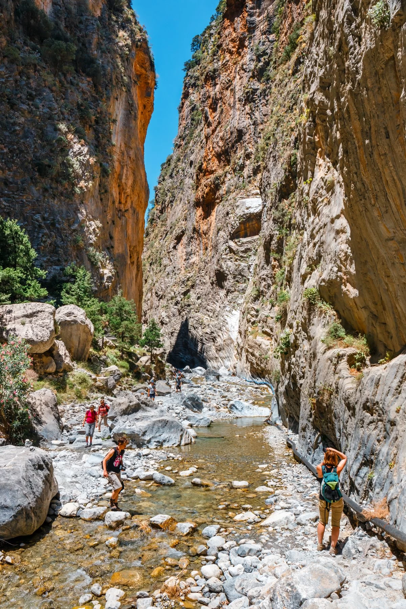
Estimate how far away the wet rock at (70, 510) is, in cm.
627.0
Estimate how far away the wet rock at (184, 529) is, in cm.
584.0
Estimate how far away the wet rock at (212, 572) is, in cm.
464.1
